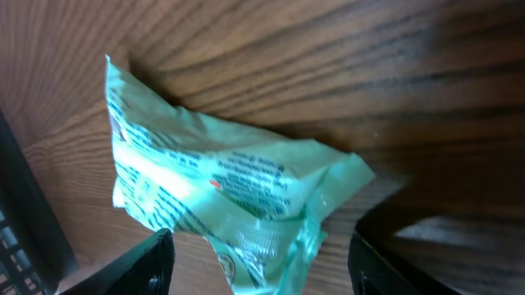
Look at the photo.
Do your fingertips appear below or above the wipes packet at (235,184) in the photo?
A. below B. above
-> A. below
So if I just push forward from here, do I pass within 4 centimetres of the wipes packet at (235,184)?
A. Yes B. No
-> A. Yes
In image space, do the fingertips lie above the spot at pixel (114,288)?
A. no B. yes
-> B. yes
